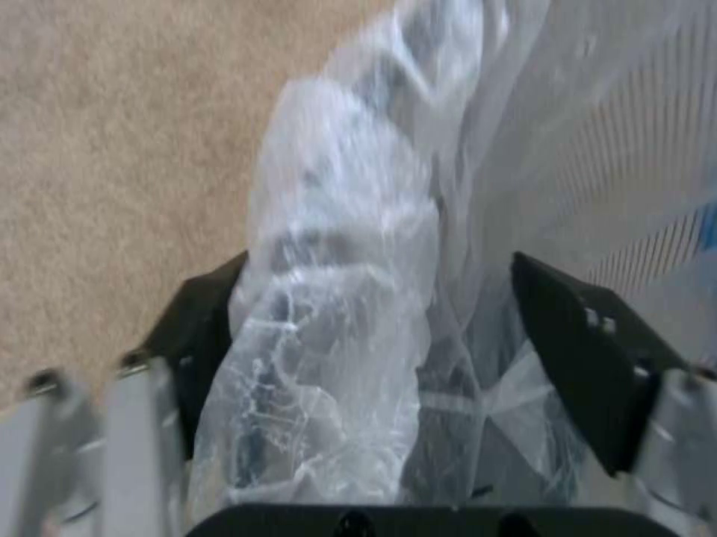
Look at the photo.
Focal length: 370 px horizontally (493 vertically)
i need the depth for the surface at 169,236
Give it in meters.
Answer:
around 0.330 m
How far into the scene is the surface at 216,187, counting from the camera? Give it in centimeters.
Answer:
around 33.5 cm
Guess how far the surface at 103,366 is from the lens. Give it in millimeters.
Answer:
around 315 mm
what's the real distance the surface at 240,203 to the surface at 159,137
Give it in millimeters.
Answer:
around 96 mm
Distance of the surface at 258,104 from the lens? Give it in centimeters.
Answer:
around 34.8 cm
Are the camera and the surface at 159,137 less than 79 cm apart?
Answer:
yes
